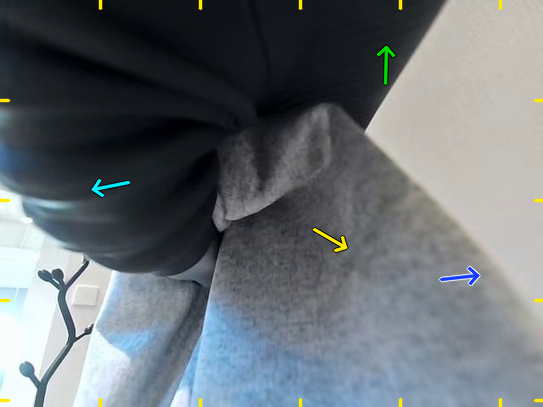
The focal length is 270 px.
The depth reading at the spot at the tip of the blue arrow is 7.1 centimeters.
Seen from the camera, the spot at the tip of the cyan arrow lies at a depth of 6.1 centimeters.
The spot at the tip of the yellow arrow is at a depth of 8.8 centimeters.
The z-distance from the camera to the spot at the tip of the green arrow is 6.9 centimeters.
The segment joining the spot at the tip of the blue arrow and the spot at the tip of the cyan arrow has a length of 9.8 centimeters.
